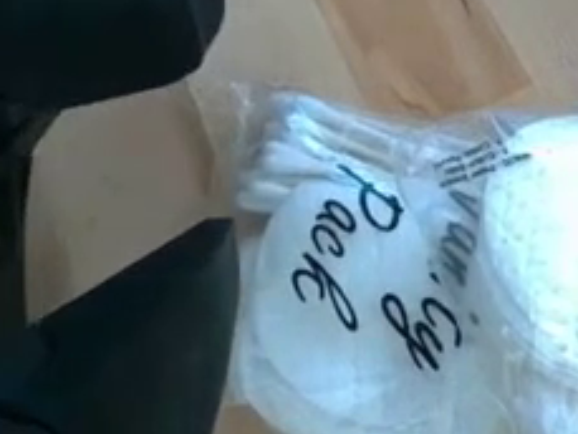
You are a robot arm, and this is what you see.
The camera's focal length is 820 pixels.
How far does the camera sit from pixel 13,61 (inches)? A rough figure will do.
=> 6 in
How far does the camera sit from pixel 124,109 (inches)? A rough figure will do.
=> 10 in
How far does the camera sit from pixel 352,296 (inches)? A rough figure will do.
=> 7 in
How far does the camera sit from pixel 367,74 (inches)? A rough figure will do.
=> 9 in
